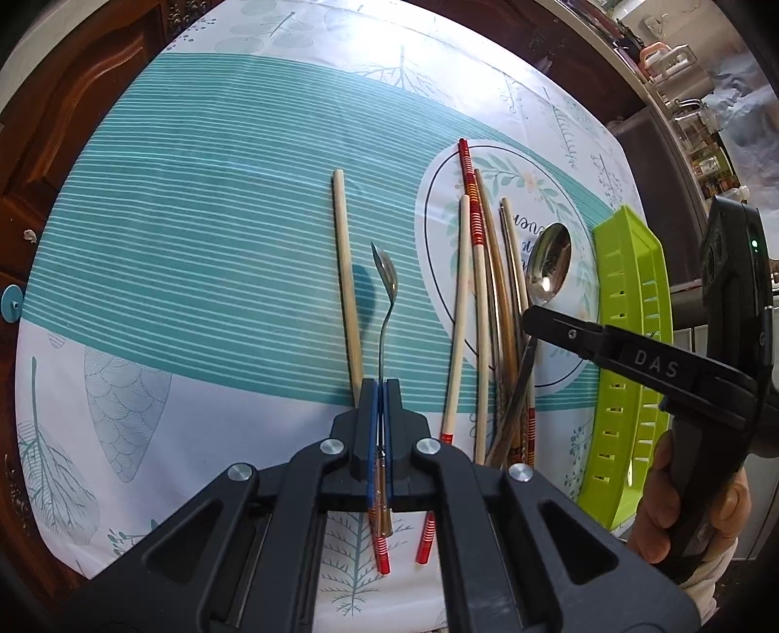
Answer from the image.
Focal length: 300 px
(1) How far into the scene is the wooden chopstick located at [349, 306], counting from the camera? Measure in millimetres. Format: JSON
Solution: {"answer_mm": 148}
